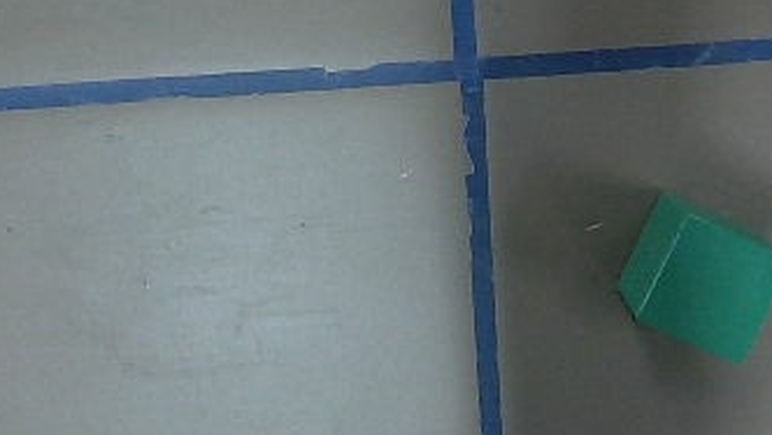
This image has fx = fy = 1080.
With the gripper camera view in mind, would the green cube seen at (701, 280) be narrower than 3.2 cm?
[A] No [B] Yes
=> [A]
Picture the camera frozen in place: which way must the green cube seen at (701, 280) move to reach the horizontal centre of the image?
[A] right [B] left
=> [B]
